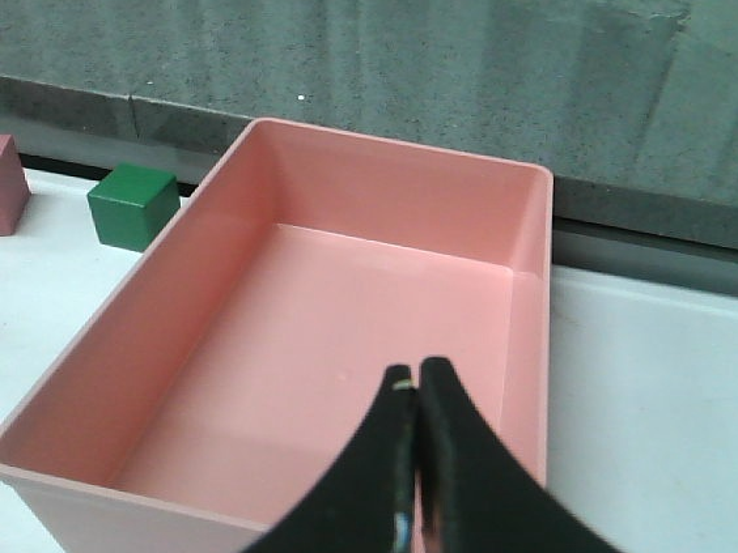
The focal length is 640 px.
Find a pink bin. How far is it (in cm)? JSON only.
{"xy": [330, 256], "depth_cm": 53.8}
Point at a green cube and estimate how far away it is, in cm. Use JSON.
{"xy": [135, 200], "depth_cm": 50.2}
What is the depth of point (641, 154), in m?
0.548
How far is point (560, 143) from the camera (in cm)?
55.0
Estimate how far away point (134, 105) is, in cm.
53.1
